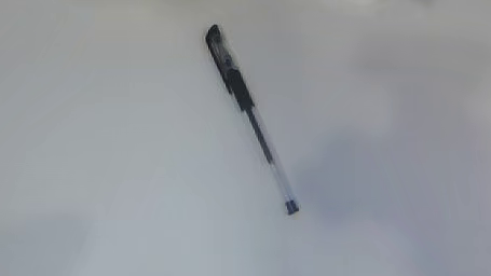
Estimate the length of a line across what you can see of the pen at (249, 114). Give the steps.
Actual span ≈ 15.1 cm
Endpoints: (210, 28), (294, 213)
Span in the image = √((294 - 210)² + (213 - 28)²) = 203 px
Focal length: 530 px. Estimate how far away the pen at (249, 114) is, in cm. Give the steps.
Depth = focal length × actual span / span in the image = 530 × 15.1 / 203 = 39.4 cm
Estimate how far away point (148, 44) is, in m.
0.387
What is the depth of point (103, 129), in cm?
36.8
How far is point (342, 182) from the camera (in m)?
0.384
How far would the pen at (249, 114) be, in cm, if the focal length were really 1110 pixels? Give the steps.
Depth = focal length × actual span / span in the image = 1110 × 15.1 / 203 = 82.6 cm
